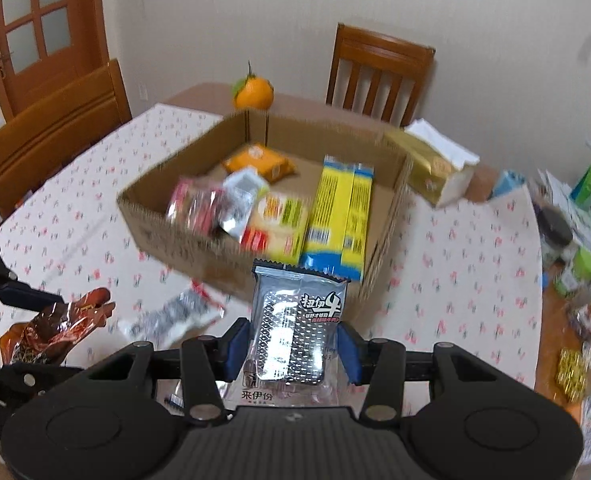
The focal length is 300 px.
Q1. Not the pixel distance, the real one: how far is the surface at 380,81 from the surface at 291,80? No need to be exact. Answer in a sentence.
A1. As the crow flies, the surface at 380,81 to the surface at 291,80 is 423 mm.

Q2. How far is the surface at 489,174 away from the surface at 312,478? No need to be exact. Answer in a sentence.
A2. The distance from the surface at 489,174 to the surface at 312,478 is 647 mm.

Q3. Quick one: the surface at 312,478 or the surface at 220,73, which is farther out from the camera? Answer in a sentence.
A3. Comparing how far the surface at 220,73 and the surface at 312,478 are from the camera, the farther is the surface at 220,73.

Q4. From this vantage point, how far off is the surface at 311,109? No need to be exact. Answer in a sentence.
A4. The surface at 311,109 is at a depth of 594 mm.

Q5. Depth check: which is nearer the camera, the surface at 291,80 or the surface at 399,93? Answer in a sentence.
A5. Between the surface at 291,80 and the surface at 399,93, the one more in the foreground is the surface at 399,93.

